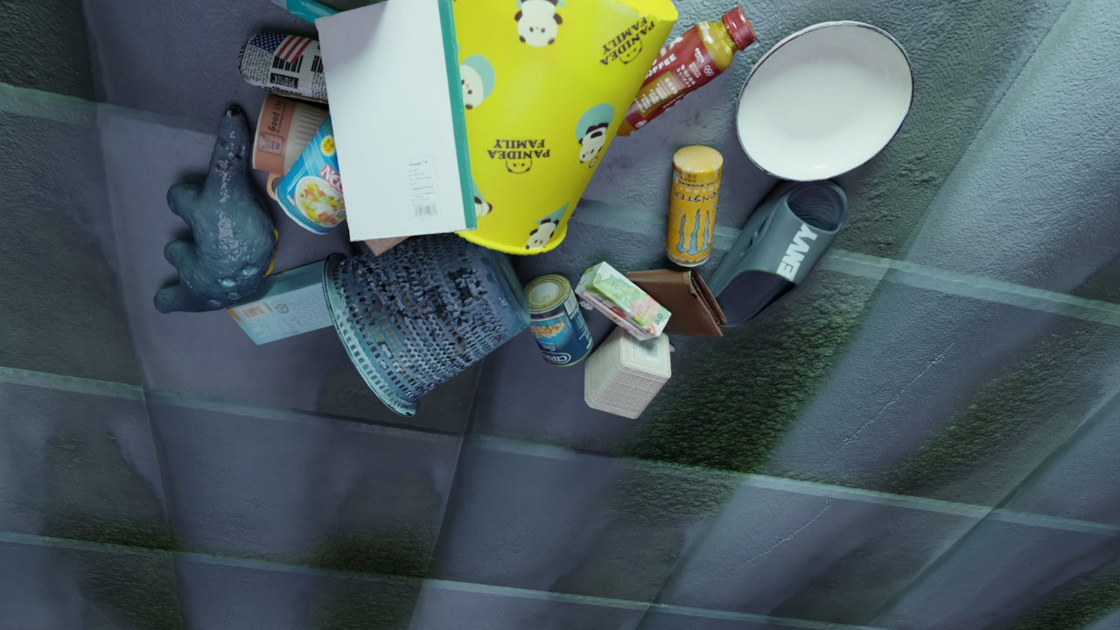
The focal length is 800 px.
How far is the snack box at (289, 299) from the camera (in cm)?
108.6
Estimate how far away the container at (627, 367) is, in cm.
114.8
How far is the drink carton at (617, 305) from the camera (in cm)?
107.4
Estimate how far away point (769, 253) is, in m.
0.995
